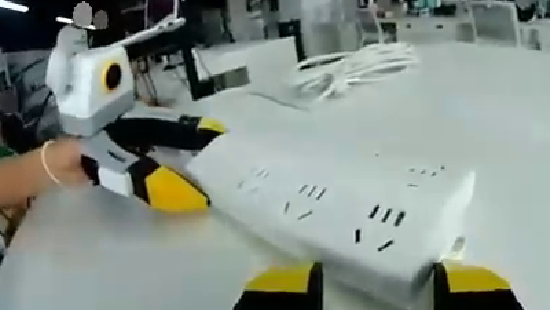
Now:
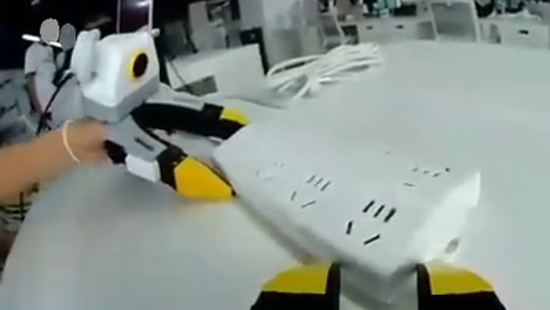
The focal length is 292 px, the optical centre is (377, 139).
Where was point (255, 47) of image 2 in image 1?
[290, 40]
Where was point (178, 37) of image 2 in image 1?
[215, 26]
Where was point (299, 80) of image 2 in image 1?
[325, 79]
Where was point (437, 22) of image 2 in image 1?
[477, 24]
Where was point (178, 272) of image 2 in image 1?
[159, 291]
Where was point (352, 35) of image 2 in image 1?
[391, 32]
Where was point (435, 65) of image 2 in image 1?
[472, 70]
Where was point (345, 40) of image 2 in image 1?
[384, 38]
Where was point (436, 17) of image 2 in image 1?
[476, 19]
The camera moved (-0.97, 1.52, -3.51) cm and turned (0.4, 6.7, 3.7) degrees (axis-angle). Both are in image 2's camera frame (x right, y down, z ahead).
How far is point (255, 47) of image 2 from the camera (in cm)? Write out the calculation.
In image 1: (290, 40)
Lens distortion: too large to triangulate
Estimated depth ≈ 198.7 cm
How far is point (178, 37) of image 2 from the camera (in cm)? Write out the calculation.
In image 1: (215, 26)
Lens distortion: too large to triangulate
Estimated depth ≈ 414.0 cm
